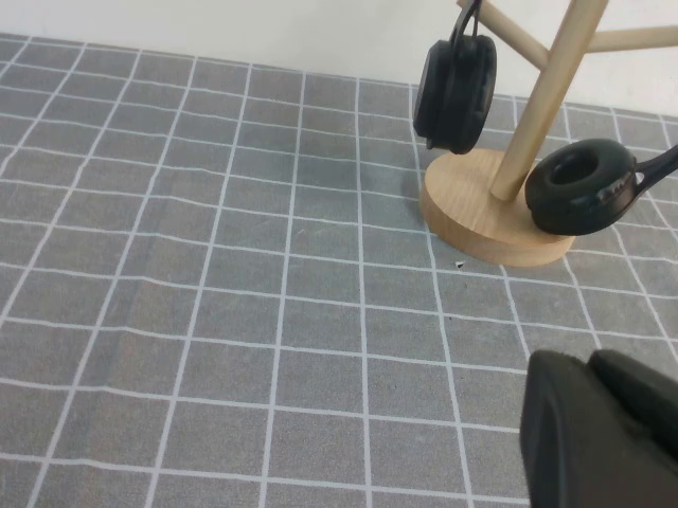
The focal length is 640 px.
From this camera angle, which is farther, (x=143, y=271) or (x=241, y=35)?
(x=241, y=35)

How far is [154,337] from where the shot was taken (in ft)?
1.213

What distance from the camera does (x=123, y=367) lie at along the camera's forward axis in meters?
0.353

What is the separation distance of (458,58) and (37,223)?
0.970 ft

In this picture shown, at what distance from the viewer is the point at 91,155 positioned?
490 millimetres

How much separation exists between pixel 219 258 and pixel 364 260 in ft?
0.323

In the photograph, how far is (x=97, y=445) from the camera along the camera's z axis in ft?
1.041

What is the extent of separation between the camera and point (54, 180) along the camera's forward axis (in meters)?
0.463

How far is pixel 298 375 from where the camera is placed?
1.182 feet

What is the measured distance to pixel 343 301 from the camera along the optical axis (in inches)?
16.12

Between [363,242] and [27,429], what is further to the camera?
[363,242]

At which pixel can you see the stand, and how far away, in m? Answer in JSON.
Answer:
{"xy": [477, 212], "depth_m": 0.464}

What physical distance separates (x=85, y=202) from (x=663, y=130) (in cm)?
53.5

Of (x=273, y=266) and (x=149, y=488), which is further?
(x=273, y=266)

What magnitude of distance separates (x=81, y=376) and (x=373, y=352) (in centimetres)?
16.2

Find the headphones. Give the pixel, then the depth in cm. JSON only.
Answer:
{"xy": [582, 189], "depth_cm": 41.8}

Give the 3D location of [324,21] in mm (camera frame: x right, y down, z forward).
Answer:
(-7, -219, 585)

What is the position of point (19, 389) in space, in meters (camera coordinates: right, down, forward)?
(-0.162, 0.066, 0.335)

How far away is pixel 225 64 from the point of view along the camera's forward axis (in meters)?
0.617
